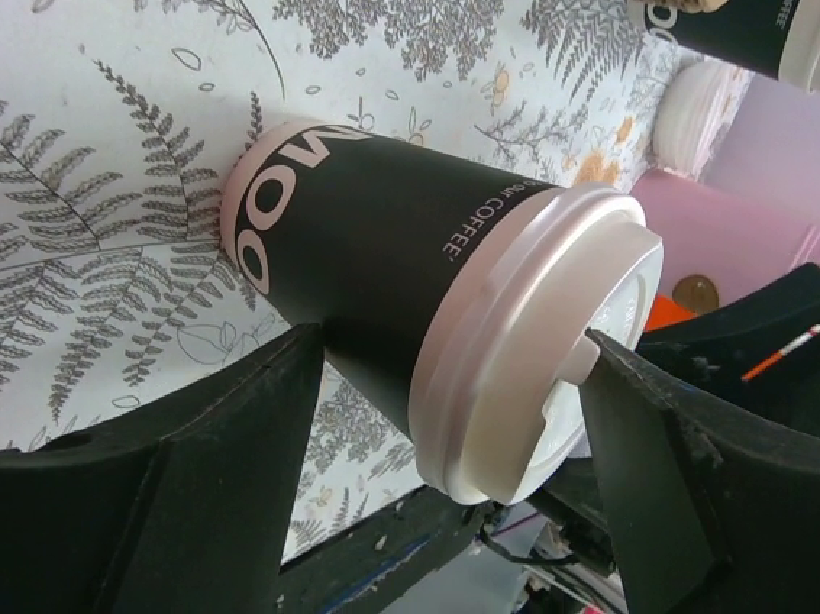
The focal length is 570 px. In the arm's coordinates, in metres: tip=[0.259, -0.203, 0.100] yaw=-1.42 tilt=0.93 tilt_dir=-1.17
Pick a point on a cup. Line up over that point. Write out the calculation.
Cup: pixel (455, 277)
Where the gripper would land: (447, 340)
Error right in the picture ≈ -0.008 m
Error up in the picture ≈ 0.032 m
Picture right, in the arm's axes = (cos(yaw), sin(yaw)) = (cos(-1.42), sin(-1.42)) = (0.150, -0.989)
Picture up, in the arm's axes = (-sin(yaw), cos(yaw)) = (0.989, 0.150)
Move = error right * picture right + error up * picture up = -0.008 * (0.150, -0.989) + 0.032 * (0.989, 0.150) = (0.030, 0.013) m
Goal = tip + move = (0.259, -0.203) + (0.030, 0.013) = (0.289, -0.190) m
Length of the move = sqrt(0.030^2 + 0.013^2) = 0.033 m
Lined up before moving (within 0.02 m)? 0.033 >= 0.02, so no
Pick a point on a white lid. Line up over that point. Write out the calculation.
White lid: pixel (494, 414)
Where the gripper would land: (447, 340)
Error right in the picture ≈ -0.019 m, after correcting for the viewing angle (in raw pixels, the point is right of the landing spot)
Error up in the picture ≈ 0.012 m, after correcting for the viewing angle (in raw pixels, the point is below the landing spot)
Picture right, in the arm's axes = (cos(yaw), sin(yaw)) = (cos(-1.42), sin(-1.42)) = (0.150, -0.989)
Picture up, in the arm's axes = (-sin(yaw), cos(yaw)) = (0.989, 0.150)
Move = error right * picture right + error up * picture up = -0.019 * (0.150, -0.989) + 0.012 * (0.989, 0.150) = (0.009, 0.021) m
Goal = tip + move = (0.259, -0.203) + (0.009, 0.021) = (0.268, -0.182) m
Length of the move = sqrt(0.009^2 + 0.021^2) = 0.023 m
Lined up before moving (within 0.02 m)? 0.023 >= 0.02, so no
